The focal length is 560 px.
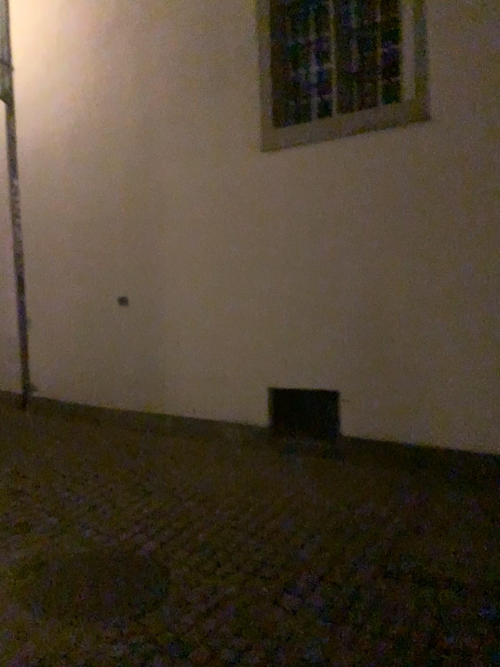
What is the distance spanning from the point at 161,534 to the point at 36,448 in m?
2.11

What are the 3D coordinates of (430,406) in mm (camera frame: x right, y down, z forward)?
(1228, 545, 3816)

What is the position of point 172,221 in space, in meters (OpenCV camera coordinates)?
(-0.68, -0.92, 4.93)

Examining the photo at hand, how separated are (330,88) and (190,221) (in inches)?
61.1

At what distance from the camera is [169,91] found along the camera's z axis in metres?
4.83

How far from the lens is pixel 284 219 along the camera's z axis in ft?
14.3

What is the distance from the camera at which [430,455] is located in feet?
12.8

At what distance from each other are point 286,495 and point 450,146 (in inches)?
99.9

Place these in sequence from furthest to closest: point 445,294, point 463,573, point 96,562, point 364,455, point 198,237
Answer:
point 198,237 → point 364,455 → point 445,294 → point 96,562 → point 463,573

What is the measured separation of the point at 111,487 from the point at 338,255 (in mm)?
2348

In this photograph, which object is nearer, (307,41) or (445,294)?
(445,294)

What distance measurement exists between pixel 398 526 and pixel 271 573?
846mm

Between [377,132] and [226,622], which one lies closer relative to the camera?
[226,622]

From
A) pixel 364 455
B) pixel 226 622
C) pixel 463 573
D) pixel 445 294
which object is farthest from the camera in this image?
pixel 364 455

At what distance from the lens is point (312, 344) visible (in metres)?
4.26

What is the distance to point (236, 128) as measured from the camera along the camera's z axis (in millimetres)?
4547

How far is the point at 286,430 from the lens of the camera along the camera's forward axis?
4441 millimetres

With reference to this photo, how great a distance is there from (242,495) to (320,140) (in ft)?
8.61

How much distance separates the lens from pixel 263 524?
3400mm

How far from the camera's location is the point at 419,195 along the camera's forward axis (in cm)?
378

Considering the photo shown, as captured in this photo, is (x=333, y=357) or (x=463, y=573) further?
(x=333, y=357)

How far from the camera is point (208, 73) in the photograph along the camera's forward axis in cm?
464

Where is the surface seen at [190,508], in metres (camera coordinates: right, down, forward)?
(-0.38, 1.18, 3.66)
